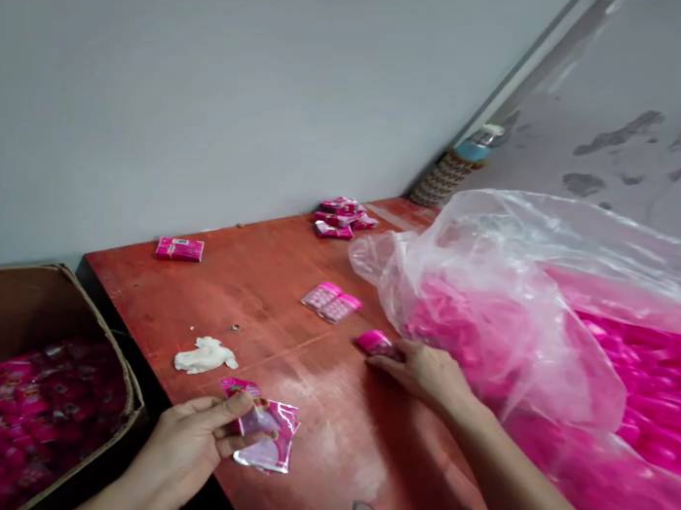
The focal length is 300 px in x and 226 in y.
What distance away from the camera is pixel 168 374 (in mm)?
284

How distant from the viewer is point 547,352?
393 millimetres

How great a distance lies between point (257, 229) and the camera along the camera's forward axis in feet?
1.89

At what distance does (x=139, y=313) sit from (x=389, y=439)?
35.9cm

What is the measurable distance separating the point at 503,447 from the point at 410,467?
0.10 metres

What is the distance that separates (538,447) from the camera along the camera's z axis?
0.38 meters

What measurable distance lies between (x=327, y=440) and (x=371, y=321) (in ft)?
0.75

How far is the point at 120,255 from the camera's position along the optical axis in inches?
15.75

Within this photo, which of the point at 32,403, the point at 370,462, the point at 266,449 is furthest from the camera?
the point at 32,403

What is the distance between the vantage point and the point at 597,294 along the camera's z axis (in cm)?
54.8

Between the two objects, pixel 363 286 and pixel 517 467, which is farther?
pixel 363 286

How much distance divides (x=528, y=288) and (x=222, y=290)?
1.275ft

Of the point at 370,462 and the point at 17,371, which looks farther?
the point at 17,371

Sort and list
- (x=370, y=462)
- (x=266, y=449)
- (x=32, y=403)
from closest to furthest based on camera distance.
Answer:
(x=266, y=449) < (x=370, y=462) < (x=32, y=403)

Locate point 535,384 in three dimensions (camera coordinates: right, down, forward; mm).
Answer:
(208, 194, 382)

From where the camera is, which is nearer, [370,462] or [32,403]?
[370,462]

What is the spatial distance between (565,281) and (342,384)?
0.42 m

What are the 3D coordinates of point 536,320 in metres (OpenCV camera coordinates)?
(0.218, 0.105, 0.414)

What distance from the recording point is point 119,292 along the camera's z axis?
0.35 metres

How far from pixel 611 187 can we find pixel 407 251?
1.804 feet

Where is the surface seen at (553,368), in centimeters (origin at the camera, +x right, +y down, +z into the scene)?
(22.7, 17.0, 39.0)

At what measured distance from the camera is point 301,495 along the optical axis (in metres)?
0.24

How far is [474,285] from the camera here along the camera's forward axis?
438 mm
